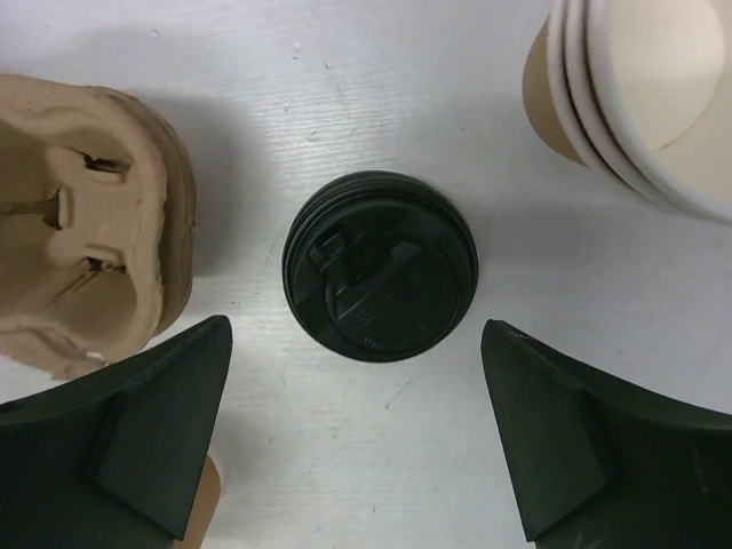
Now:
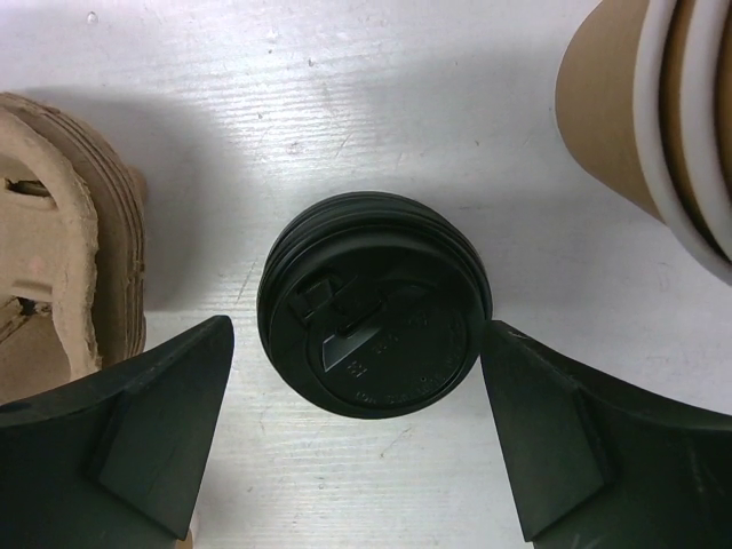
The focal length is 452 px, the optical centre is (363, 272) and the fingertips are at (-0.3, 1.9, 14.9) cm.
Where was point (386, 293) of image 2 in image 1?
[389, 247]
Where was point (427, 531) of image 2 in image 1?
[428, 479]
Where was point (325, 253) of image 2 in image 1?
[338, 214]
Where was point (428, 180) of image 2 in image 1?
[423, 161]
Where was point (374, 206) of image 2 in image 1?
[379, 178]
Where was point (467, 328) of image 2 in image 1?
[456, 280]
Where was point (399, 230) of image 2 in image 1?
[399, 196]
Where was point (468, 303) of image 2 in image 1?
[457, 258]
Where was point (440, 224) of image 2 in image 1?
[433, 193]
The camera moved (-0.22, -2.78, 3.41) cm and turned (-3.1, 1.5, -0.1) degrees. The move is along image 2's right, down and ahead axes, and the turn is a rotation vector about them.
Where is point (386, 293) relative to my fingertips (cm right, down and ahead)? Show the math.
Match in image 1: (389, 247)
Lens distortion: small
Corrected for the turn = (389, 247) rotated by (3.1, -1.5, 0.1) degrees = (377, 222)
Parallax in y = 222 - 293 = -71 px
Pixels from centre = 222 - 272 = -50 px
Depth = (focal length * move down - pixels from centre * move ahead) / parallax = (452 * (-2.78) - (-50) * 3.41) / (-71) = (-1256.56 - (-170.5)) / (-71) = -1086.06 / (-71) = 15.3 cm
Right of the camera = (x - centre x) * depth / focal length = (386 - 363) * 15.3 / 452 = 0.8 cm
Down from the camera = (y - centre y) * depth / focal length = (293 - 272) * 15.3 / 452 = 0.7 cm
Offset = (right, down, depth) - fingertips = (0.8, 0.7, 15.3) - (-0.3, 1.9, 14.9) = (1.1, -1.2, 0.4) cm
If I closed now, would that point be between the fingertips? maybe
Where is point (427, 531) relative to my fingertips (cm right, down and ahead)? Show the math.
Match in image 1: (428, 479)
Lens distortion: small
Corrected for the turn = (428, 479) rotated by (3.1, -1.5, 0.1) degrees = (414, 450)
Parallax in y = 450 - 531 = -81 px
Pixels from centre = 450 - 272 = 178 px
Depth = (focal length * move down - pixels from centre * move ahead) / parallax = (452 * (-2.78) - 178 * 3.41) / (-81) = (-1256.56 - 606.98) / (-81) = -1863.54 / (-81) = 23.0 cm
Right of the camera ~ 3.3 cm
Down from the camera ~ 13.3 cm
Offset = (right, down, depth) - fingertips = (3.3, 13.3, 23.0) - (-0.3, 1.9, 14.9) = (3.6, 11.4, 8.1) cm
If I closed now, would that point be between the fingertips? no
